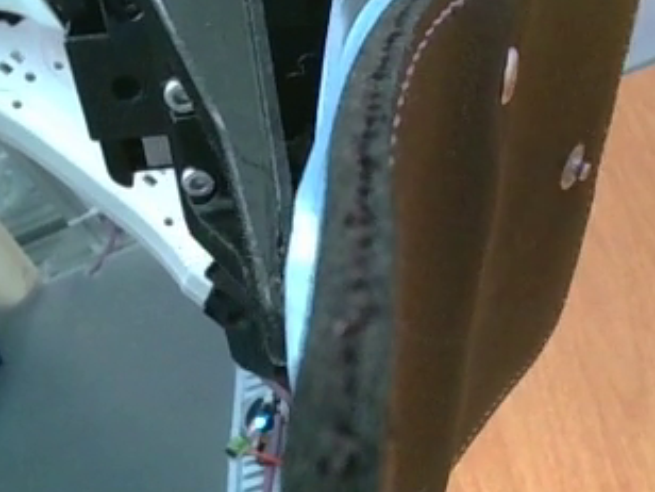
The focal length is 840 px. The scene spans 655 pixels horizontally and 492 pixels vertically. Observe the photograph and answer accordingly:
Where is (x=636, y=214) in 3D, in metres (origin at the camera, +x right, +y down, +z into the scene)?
(0.218, -0.022, 0.584)

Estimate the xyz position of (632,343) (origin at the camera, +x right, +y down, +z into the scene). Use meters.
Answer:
(0.189, 0.061, 0.513)

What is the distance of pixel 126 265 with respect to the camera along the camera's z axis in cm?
81.9

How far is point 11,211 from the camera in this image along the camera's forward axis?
993mm

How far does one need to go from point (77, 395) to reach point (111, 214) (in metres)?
0.264

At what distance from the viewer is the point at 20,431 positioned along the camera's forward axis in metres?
0.712

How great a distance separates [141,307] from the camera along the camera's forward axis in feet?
2.496

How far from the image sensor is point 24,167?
0.822m

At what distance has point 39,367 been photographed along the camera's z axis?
76.4 cm

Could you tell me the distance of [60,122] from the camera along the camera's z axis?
473mm

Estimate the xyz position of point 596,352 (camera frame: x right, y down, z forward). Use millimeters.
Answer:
(169, 67, 520)

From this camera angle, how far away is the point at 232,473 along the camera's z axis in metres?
0.577

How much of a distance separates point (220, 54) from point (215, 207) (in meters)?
0.050

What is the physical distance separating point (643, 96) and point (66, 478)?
54.4 centimetres

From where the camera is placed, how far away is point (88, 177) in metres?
0.476
